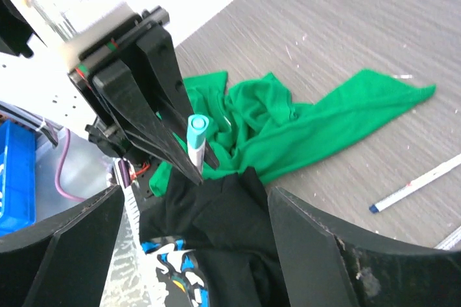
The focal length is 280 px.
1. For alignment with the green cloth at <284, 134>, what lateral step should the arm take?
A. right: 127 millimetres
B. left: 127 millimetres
A. right: 127 millimetres
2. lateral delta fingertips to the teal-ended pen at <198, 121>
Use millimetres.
right: 2 millimetres
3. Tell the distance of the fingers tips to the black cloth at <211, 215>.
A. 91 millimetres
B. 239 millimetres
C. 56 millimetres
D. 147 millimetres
B. 239 millimetres
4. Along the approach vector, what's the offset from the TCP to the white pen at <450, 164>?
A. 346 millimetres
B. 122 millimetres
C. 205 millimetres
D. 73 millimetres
B. 122 millimetres
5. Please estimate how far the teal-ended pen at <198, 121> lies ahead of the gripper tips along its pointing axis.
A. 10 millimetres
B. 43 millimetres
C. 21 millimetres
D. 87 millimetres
B. 43 millimetres
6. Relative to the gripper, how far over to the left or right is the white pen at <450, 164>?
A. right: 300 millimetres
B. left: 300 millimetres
A. right: 300 millimetres
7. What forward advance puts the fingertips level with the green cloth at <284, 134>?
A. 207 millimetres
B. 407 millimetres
A. 207 millimetres
